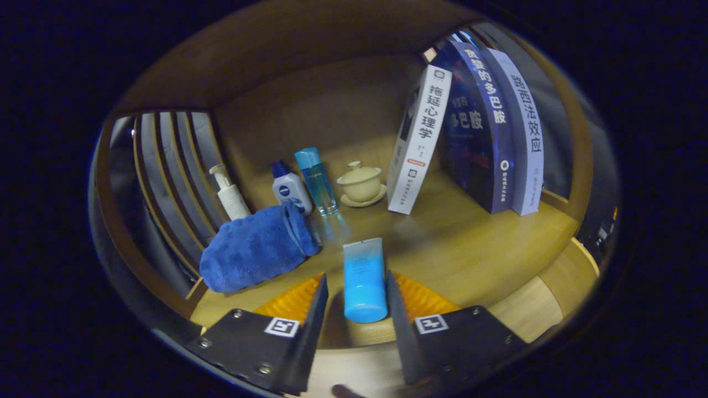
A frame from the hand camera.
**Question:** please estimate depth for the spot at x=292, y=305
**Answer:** approximately 9.0 centimeters

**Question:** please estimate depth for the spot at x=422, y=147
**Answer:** approximately 21.1 centimeters

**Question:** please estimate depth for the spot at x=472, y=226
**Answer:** approximately 19.0 centimeters

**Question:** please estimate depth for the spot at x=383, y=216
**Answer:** approximately 27.5 centimeters

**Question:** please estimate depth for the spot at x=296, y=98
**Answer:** approximately 30.5 centimeters

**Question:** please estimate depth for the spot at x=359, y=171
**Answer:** approximately 31.0 centimeters

